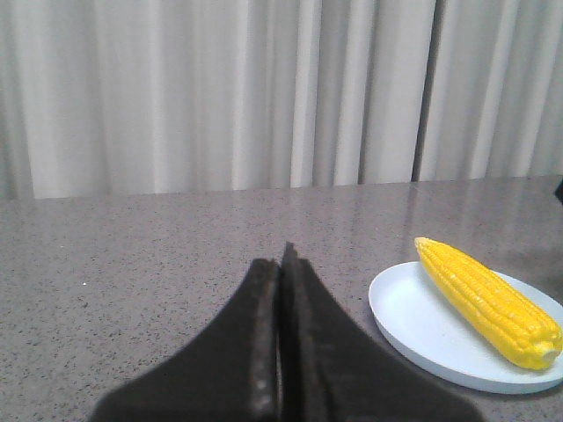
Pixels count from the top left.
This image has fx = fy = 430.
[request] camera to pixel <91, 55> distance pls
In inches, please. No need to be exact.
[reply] 26 inches
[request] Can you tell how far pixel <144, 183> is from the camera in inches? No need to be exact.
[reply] 29 inches
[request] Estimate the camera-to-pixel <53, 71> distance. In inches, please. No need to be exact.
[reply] 25 inches
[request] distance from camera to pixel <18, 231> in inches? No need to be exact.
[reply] 23 inches
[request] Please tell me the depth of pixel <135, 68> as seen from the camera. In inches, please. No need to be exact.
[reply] 27 inches
